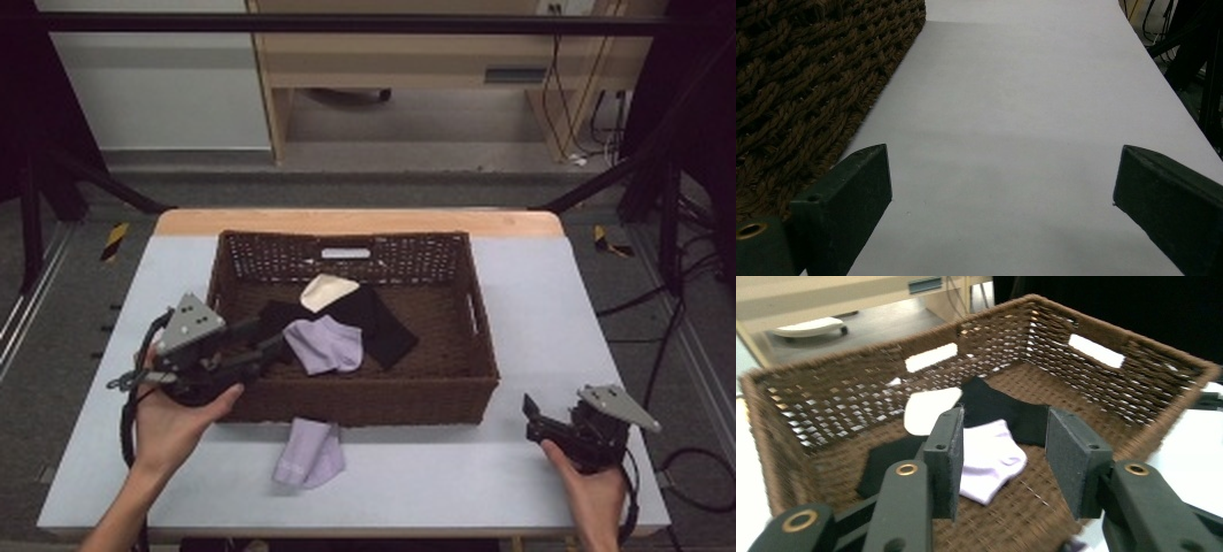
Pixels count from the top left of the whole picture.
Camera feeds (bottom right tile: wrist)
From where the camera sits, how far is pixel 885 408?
331 mm

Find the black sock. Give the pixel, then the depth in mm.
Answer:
[999,410], 321 mm

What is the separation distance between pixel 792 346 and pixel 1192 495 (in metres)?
2.070

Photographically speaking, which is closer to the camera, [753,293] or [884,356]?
[884,356]

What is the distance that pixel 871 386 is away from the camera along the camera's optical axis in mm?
303

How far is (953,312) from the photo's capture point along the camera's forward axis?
6.004ft

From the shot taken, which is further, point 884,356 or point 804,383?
point 884,356

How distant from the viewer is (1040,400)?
0.384m

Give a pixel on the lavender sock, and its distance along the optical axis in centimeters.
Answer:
(992,459), 28.1 centimeters

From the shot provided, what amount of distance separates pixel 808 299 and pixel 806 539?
58.81 inches

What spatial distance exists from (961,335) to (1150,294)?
3.685 ft

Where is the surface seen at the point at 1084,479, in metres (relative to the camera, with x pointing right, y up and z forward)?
(0.032, -0.020, 0.075)

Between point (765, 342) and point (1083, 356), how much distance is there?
6.255 feet

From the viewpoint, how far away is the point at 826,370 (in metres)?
0.263

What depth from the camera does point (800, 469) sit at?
0.225 meters

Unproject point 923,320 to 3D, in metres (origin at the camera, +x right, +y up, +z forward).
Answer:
(-0.438, 0.746, 1.986)

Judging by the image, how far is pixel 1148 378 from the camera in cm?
30.4

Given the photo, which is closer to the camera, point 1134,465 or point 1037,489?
point 1134,465

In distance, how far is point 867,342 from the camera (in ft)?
5.607
